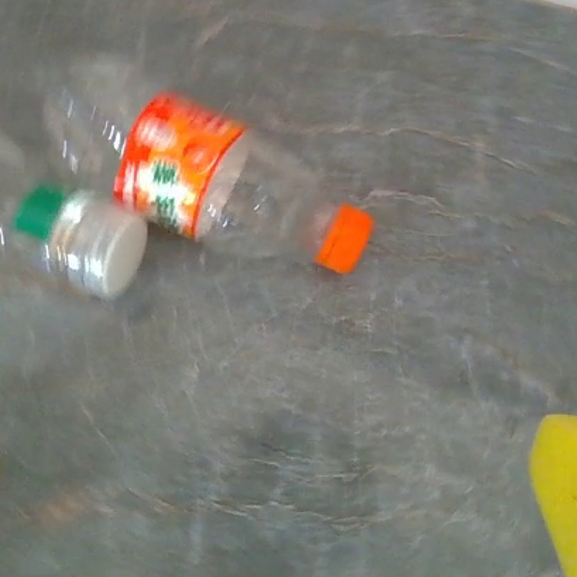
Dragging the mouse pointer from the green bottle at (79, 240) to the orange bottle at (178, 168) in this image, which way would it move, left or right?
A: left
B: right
B
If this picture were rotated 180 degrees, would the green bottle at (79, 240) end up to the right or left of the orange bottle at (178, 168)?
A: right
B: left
A
